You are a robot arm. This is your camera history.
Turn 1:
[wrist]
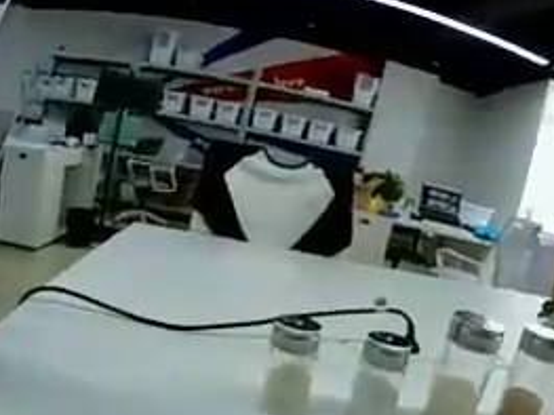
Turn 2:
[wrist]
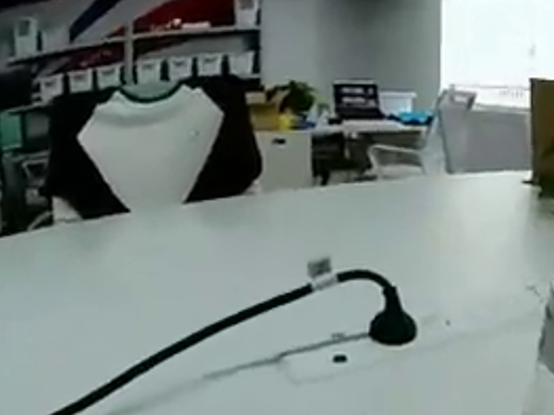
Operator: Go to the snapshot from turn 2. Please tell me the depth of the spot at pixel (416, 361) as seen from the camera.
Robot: 0.29 metres
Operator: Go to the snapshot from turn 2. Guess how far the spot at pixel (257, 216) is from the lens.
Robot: 0.73 metres
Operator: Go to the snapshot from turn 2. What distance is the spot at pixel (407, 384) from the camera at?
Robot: 0.26 metres
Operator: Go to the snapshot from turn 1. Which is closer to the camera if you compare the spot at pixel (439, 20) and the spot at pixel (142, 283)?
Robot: the spot at pixel (142, 283)
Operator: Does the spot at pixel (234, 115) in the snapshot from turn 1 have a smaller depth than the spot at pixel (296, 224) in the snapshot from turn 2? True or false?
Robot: false
